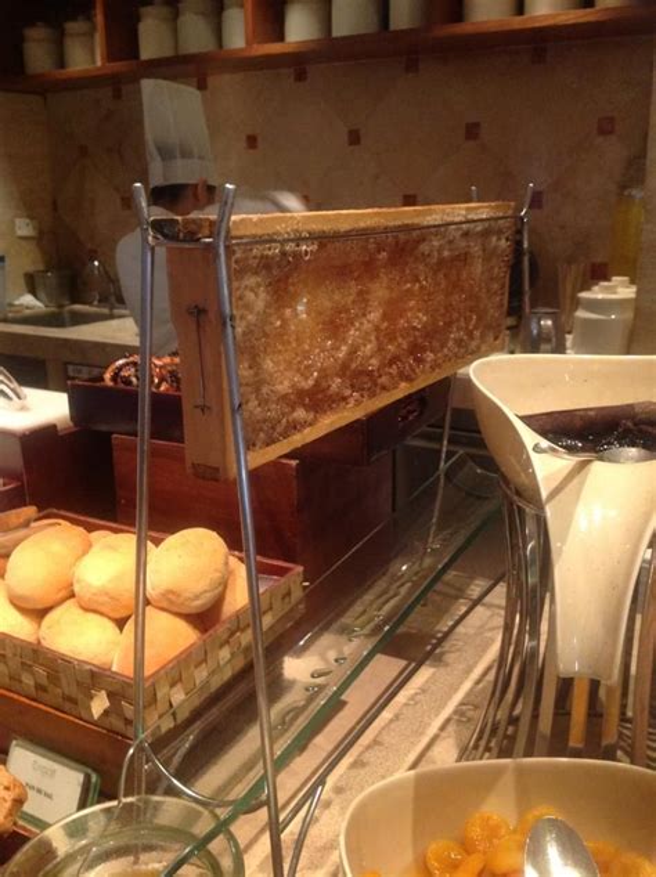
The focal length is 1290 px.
- the metal stand at (248, 549) distance from lens: 3.3 feet.
- the white sign card at (50, 783) grasp width: 0.3 feet.
- the metal stand at (248, 549) span: 1.8 feet.
